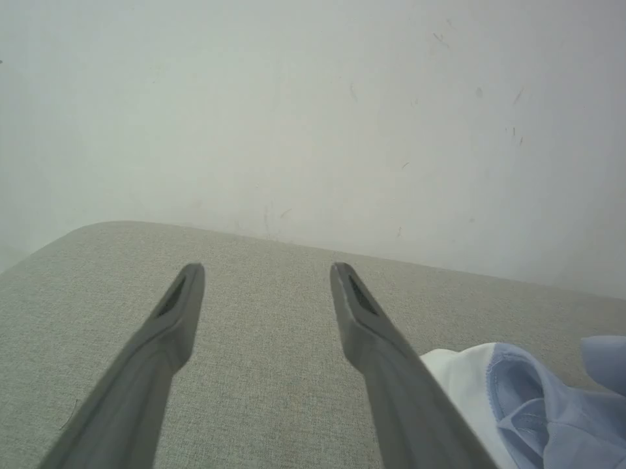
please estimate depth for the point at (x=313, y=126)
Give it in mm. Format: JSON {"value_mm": 573}
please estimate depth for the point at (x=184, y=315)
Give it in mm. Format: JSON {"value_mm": 79}
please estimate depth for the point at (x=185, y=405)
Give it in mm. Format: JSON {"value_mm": 225}
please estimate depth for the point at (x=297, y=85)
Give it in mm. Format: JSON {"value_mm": 542}
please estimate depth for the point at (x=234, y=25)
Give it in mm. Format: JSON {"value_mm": 502}
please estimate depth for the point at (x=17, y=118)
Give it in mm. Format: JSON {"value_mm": 570}
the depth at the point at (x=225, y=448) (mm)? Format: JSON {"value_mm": 206}
